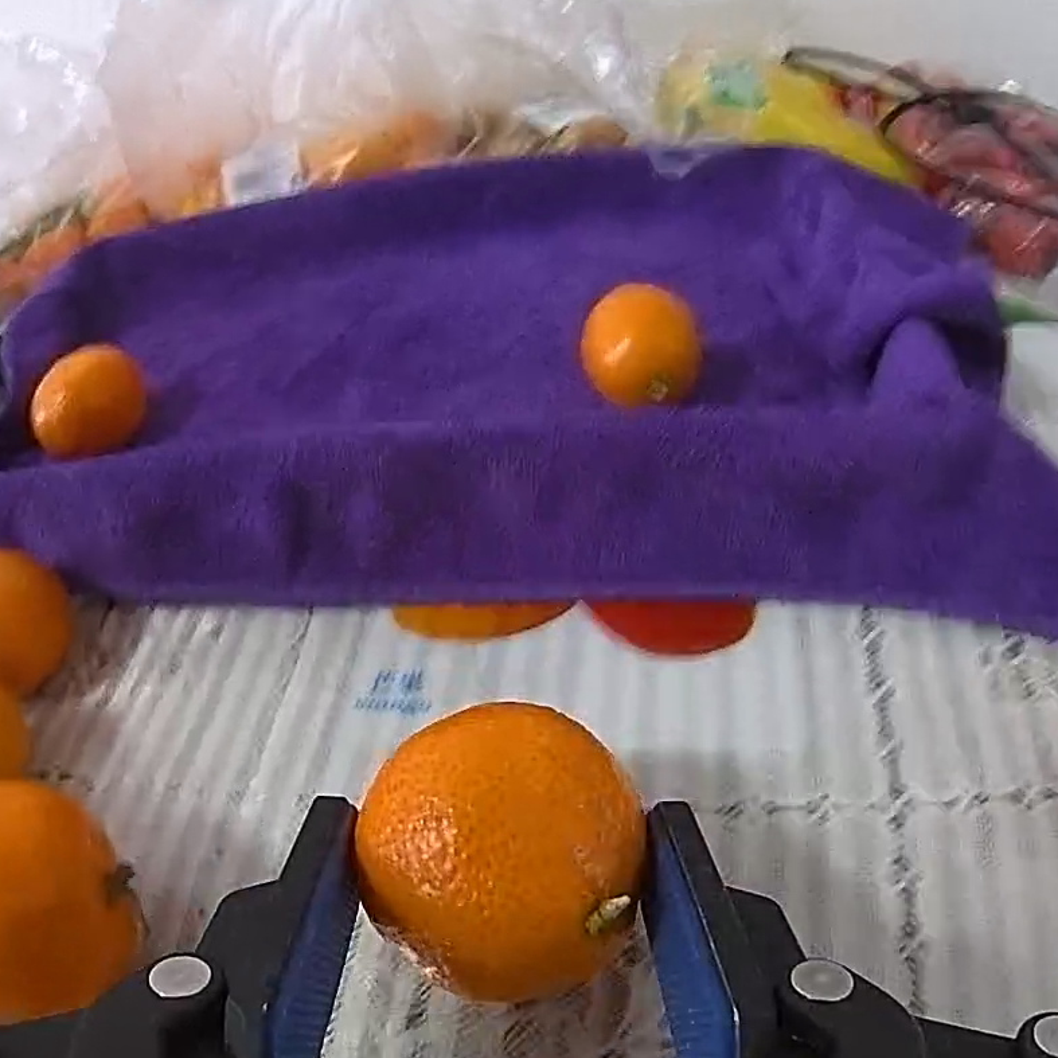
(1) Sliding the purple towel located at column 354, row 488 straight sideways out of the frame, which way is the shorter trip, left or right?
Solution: left
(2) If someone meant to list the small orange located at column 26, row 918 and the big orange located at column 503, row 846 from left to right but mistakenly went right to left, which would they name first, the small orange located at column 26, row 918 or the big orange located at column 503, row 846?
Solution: the big orange
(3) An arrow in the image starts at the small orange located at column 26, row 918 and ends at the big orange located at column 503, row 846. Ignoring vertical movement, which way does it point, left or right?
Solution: right
